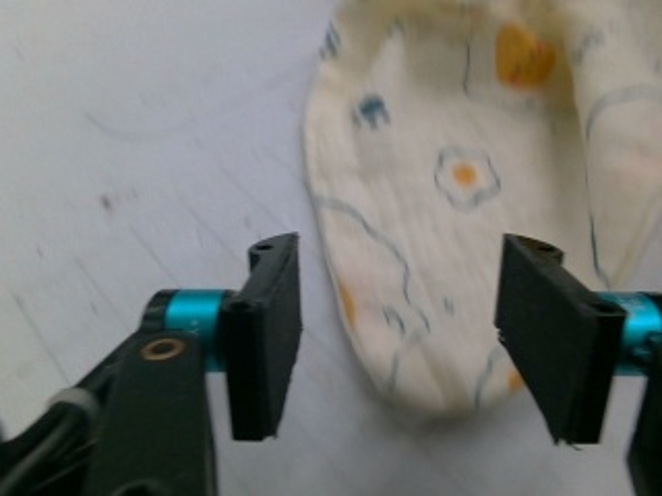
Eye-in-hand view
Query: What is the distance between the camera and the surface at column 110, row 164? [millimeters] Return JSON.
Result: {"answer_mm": 179}
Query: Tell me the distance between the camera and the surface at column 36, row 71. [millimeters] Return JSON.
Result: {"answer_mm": 212}
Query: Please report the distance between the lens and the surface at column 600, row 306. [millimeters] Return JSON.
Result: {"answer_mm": 68}
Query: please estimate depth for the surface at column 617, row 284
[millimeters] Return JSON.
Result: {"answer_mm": 147}
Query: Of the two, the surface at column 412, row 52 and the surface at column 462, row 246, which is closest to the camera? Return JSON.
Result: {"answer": "surface at column 462, row 246"}
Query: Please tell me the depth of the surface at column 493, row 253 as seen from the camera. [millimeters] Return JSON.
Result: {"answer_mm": 156}
